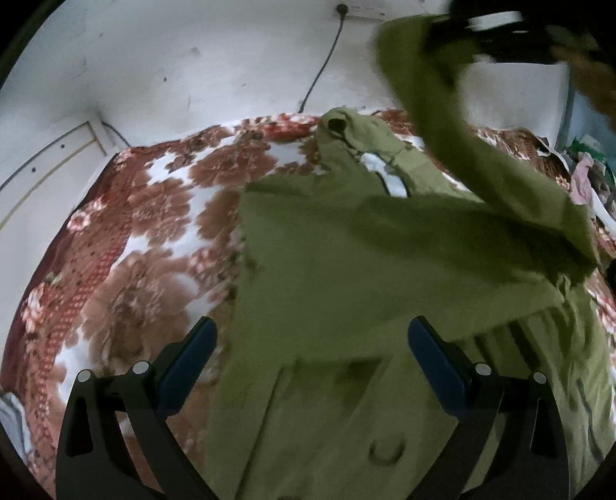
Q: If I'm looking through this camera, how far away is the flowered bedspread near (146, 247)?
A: 12.9 inches
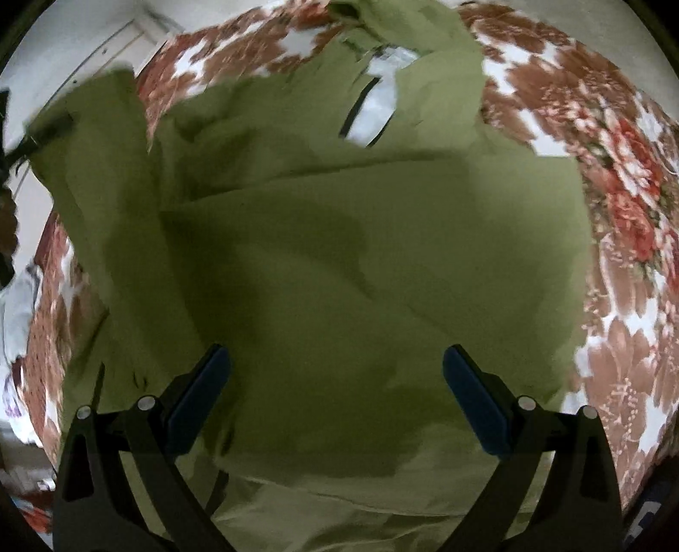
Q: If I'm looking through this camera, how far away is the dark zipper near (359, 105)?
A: 10.1 inches
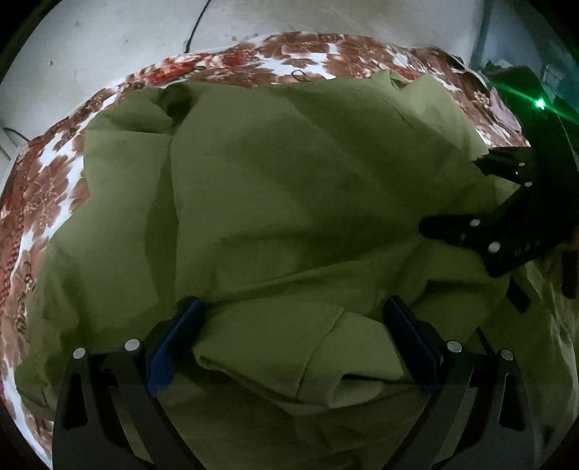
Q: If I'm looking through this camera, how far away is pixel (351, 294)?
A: 4.7 inches
